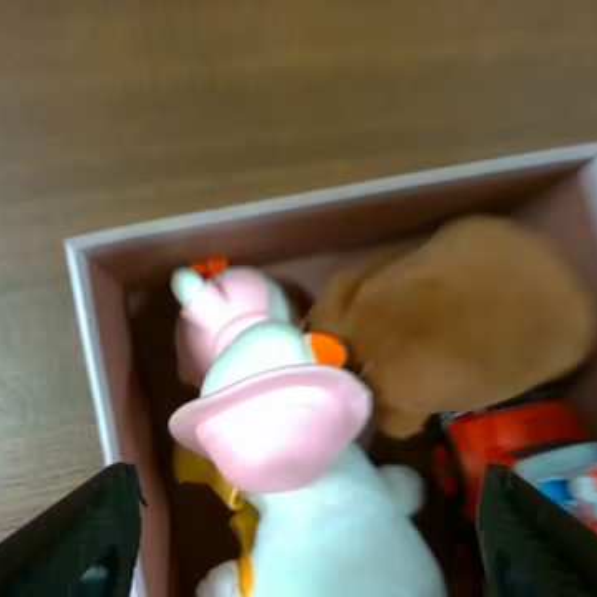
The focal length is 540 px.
### Tell me how much farther the gripper must advance to line up with the plush near [461, 315]. Report lengths in mm. No need to be exact.
94

### Sideways move to line up with the plush near [461, 315], please. Report lengths in mm. No need to be exact. Count right as positive.
+52

